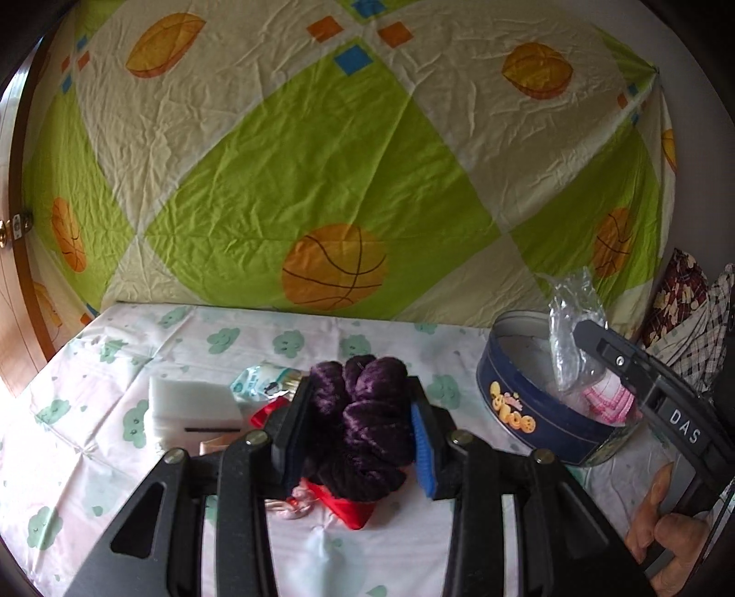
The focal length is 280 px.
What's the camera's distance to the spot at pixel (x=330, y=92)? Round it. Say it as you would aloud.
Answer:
Twenty-six centimetres
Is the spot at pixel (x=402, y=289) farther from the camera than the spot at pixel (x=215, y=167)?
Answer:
Yes
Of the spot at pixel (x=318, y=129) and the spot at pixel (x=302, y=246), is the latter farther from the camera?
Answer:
Yes
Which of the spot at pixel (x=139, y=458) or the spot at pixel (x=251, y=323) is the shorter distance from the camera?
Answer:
The spot at pixel (x=139, y=458)
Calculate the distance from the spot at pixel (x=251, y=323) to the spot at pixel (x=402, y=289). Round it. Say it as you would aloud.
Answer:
Twenty-four centimetres
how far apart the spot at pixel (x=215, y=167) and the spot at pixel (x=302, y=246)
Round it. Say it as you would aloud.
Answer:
Seventeen centimetres
